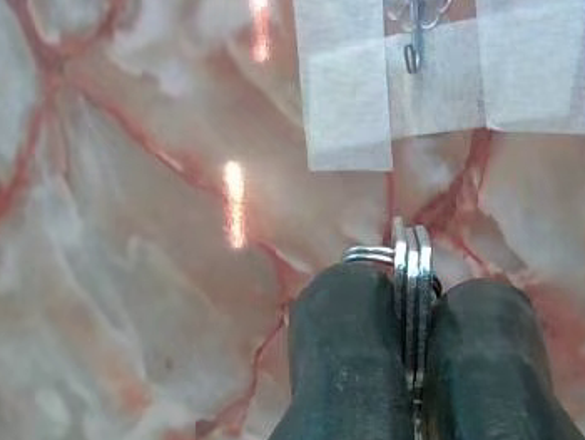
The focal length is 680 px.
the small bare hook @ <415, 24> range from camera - 9 inches
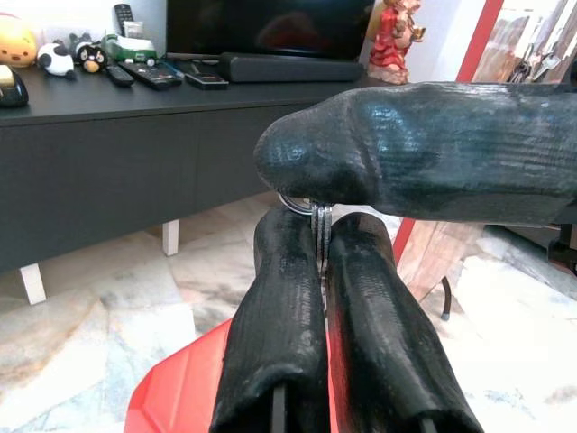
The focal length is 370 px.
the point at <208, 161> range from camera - 40 inches
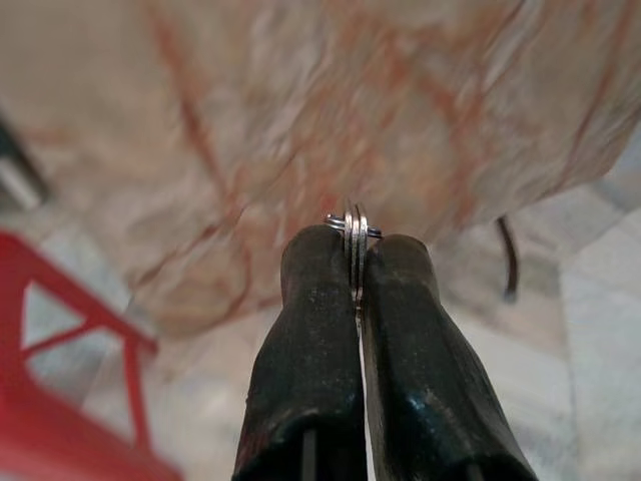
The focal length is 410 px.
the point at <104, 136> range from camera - 15 inches
